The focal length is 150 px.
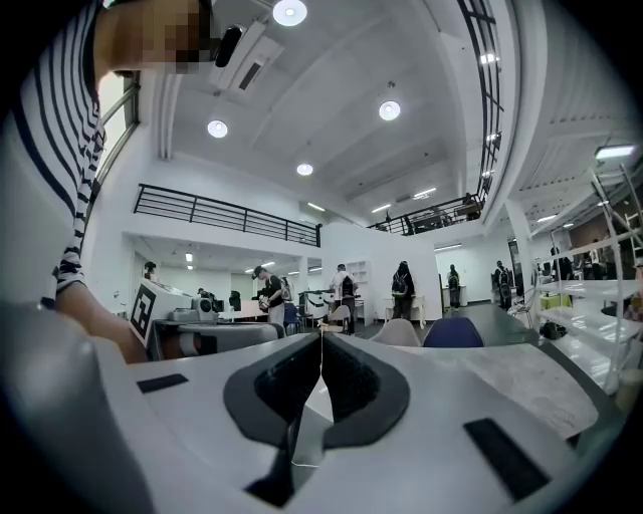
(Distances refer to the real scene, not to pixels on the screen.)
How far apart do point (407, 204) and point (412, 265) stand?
19.486ft

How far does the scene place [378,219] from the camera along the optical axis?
29.648 feet

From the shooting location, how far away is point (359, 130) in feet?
13.809

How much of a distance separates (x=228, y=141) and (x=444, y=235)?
26.387ft

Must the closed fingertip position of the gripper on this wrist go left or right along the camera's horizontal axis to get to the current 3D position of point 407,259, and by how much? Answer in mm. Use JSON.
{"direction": "right", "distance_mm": 2297}

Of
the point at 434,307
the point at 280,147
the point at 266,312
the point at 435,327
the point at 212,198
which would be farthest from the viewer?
the point at 280,147

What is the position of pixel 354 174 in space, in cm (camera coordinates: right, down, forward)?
(143.4, -386.4, 636.4)

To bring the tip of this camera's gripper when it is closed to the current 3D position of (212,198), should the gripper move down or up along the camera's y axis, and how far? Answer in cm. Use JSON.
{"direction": "up", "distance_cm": 181.1}

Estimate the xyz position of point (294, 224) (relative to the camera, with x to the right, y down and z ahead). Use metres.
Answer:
(-1.074, -1.299, 5.677)

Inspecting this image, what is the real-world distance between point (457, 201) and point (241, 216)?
724.9 cm

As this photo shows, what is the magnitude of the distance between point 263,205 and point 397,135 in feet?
17.858

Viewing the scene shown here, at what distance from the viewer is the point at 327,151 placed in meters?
5.093

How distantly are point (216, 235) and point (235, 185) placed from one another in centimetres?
196.0

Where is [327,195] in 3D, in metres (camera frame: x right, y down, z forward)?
(0.206, -3.137, 7.208)

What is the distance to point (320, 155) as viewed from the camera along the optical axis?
526.9 cm

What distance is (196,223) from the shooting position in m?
3.199

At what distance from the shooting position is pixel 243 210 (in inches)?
169.53

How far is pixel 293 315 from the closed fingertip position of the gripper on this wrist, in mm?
3548

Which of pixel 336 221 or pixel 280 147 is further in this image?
pixel 336 221

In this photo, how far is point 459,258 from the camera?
178.33 inches

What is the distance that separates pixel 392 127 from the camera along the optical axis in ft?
13.098

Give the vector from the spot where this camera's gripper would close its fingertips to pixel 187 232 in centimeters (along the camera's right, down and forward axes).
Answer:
(-337.1, -69.8, 290.4)

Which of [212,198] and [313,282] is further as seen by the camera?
[313,282]

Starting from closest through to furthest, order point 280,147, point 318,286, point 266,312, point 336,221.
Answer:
point 266,312 → point 280,147 → point 318,286 → point 336,221

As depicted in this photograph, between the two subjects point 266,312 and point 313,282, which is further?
point 313,282

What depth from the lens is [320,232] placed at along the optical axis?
6253 mm

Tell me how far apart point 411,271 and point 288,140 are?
5792 millimetres
